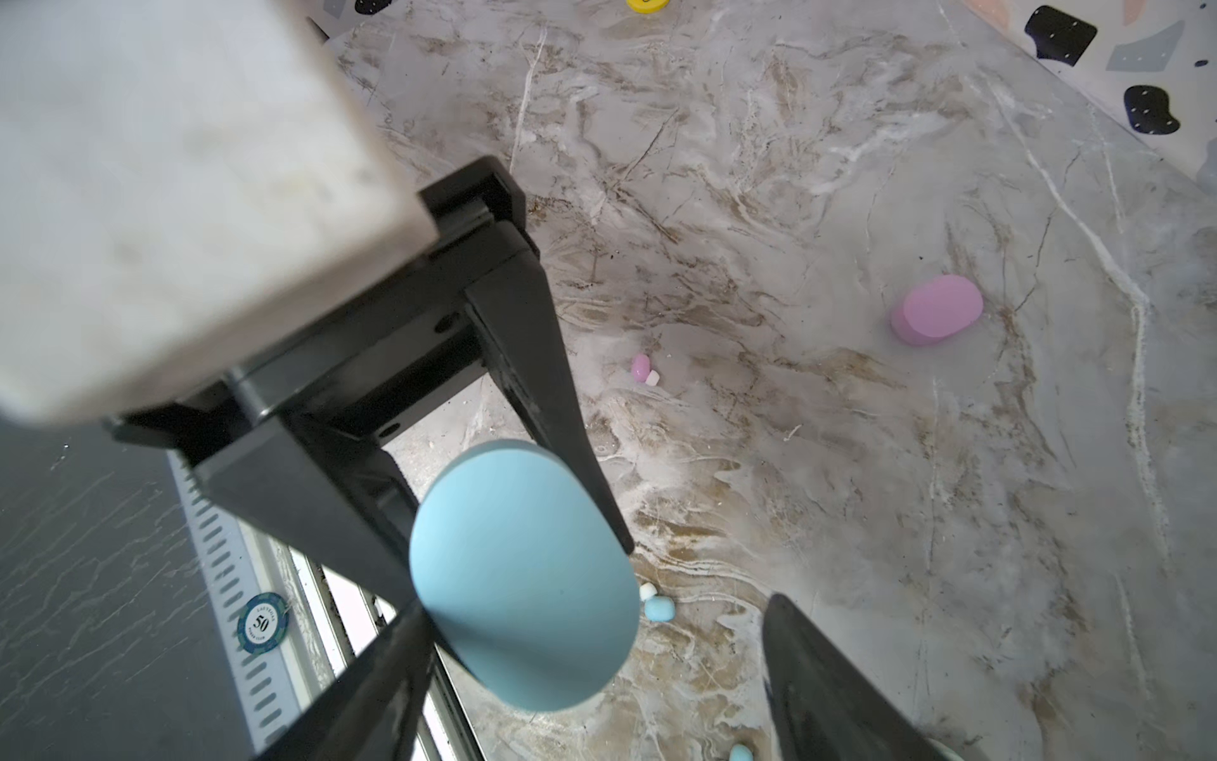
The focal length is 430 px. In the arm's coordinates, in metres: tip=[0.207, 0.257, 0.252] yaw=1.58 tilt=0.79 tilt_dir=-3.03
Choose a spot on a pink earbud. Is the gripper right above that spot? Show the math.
Pink earbud: pixel (641, 368)
Spot straight below the gripper: (595, 620)
Offset right in the picture ≈ 0.015 m
Offset up in the picture ≈ 0.131 m
Picture right, in the arm's axes = (cos(yaw), sin(yaw)) = (cos(1.58), sin(1.58)) = (-0.009, 1.000)
Picture up, in the arm's axes = (-sin(yaw), cos(yaw)) = (-1.000, -0.009)
Move = offset right · picture right + offset up · picture up = 0.015 · (-0.009, 1.000) + 0.131 · (-1.000, -0.009) = (-0.131, 0.014) m
Goal = tip + move = (0.207, 0.257) + (-0.131, 0.014) = (0.076, 0.271) m
Distance to move = √((-0.131)² + 0.014²) = 0.132 m
Lined up (within 0.02 m)? 0.132 ≥ 0.02, so no
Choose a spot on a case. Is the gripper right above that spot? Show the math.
Case: pixel (527, 579)
Spot straight below the gripper: (595, 620)
Offset right in the picture ≈ -0.014 m
Offset up in the picture ≈ 0.008 m
Picture right, in the arm's axes = (cos(yaw), sin(yaw)) = (cos(1.58), sin(1.58)) = (-0.009, 1.000)
Picture up, in the arm's axes = (-sin(yaw), cos(yaw)) = (-1.000, -0.009)
Move = offset right · picture right + offset up · picture up = -0.014 · (-0.009, 1.000) + 0.008 · (-1.000, -0.009) = (-0.008, -0.014) m
Goal = tip + move = (0.207, 0.257) + (-0.008, -0.014) = (0.199, 0.243) m
Distance to move = √((-0.008)² + (-0.014)²) = 0.016 m
Lined up (within 0.02 m)? 0.016 < 0.02, so yes
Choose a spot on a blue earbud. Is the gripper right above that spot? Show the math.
Blue earbud: pixel (656, 607)
Spot straight below the gripper: (595, 620)
Offset right in the picture ≈ 0.021 m
Offset up in the picture ≈ -0.032 m, ignoring height (the point only appears above the landing spot because of the viewpoint)
Picture right, in the arm's axes = (cos(yaw), sin(yaw)) = (cos(1.58), sin(1.58)) = (-0.009, 1.000)
Picture up, in the arm's axes = (-sin(yaw), cos(yaw)) = (-1.000, -0.009)
Move = offset right · picture right + offset up · picture up = 0.021 · (-0.009, 1.000) + (-0.032) · (-1.000, -0.009) = (0.032, 0.021) m
Goal = tip + move = (0.207, 0.257) + (0.032, 0.021) = (0.239, 0.278) m
Distance to move = √(0.032² + 0.021²) = 0.038 m
Lined up (within 0.02 m)? 0.038 ≥ 0.02, so no
